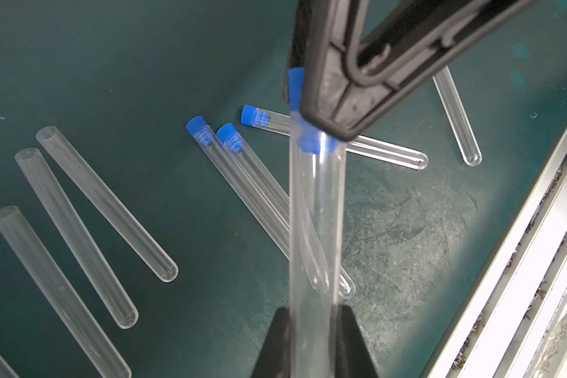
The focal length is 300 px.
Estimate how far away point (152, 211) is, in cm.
22.9
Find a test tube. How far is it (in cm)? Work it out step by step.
Location: (99, 193)
Opposite edges: (42, 128), (173, 279)
Size in the image = sqrt((173 - 42)^2 + (279 - 128)^2) = 200 px
Physical size: about 15.4 cm
Depth = focal length * physical size / size in the image = 300 * 15.4 / 200 = 23.1 cm
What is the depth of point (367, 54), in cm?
7.0
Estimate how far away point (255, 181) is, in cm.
23.9
